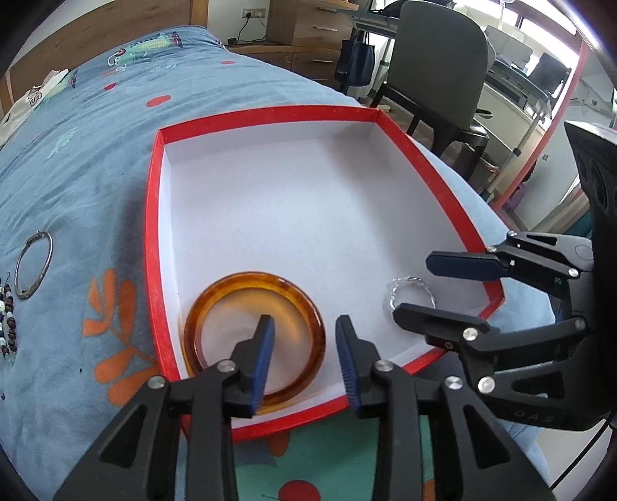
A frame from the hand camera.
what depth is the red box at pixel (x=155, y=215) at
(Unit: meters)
About 0.12 metres.
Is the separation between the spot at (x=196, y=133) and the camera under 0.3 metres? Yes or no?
Yes.
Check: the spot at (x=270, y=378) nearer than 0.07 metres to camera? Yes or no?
No.
